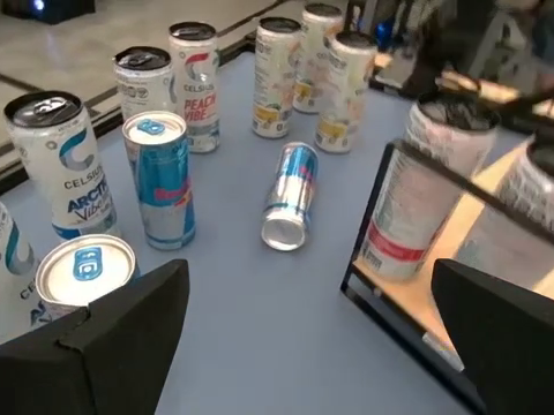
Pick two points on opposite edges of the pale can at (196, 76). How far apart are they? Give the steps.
Actual span ≈ 15.6 cm
Endpoints: (191, 22), (204, 152)
Apparent span = √((204 - 191)² + (152 - 22)²) = 131 px
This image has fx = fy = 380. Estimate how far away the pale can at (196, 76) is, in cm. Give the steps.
Depth = focal length · actual span / apparent span = 380 · 15.6 / 131 = 45.3 cm
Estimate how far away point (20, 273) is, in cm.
21.3
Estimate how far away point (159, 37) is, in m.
2.890
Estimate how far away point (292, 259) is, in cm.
39.4
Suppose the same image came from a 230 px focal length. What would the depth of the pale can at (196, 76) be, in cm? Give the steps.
Depth = focal length · actual span / apparent span = 230 · 15.6 / 131 = 27.4 cm
